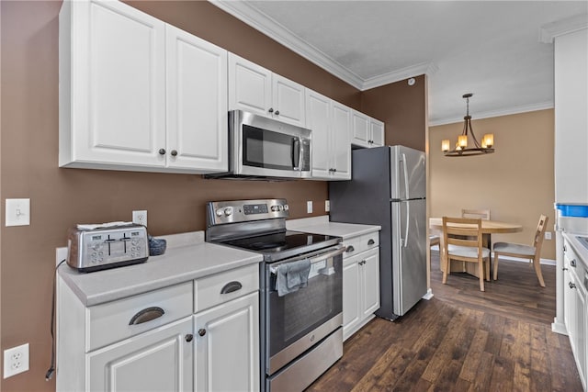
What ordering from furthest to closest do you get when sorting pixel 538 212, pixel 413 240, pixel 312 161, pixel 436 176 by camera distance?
pixel 436 176 → pixel 538 212 → pixel 413 240 → pixel 312 161

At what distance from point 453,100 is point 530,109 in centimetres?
146

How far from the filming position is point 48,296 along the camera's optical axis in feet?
4.54

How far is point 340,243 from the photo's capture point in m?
2.11

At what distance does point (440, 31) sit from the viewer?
262 centimetres

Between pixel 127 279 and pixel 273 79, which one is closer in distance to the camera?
pixel 127 279

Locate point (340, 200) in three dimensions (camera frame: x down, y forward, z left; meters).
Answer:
(0.05, 3.08, -0.51)

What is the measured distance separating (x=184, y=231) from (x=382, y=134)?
2707 millimetres

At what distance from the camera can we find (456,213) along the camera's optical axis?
5.46 meters

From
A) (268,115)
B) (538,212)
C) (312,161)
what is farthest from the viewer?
(538,212)

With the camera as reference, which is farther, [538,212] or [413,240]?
[538,212]

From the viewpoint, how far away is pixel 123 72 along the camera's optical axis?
4.47 ft

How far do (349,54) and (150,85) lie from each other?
7.43 feet

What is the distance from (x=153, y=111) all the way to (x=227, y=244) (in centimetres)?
90

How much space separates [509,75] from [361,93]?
1.86 m

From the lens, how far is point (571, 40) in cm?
250

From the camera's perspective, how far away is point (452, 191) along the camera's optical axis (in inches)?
218

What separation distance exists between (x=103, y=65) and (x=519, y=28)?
11.0 feet

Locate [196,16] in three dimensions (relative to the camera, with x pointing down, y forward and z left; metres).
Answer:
(-1.29, 2.04, 0.70)

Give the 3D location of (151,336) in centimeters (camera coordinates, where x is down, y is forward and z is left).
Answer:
(56, 113, 57)

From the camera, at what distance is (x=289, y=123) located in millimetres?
2223

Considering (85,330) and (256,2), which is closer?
(85,330)

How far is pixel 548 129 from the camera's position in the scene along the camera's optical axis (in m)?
4.62
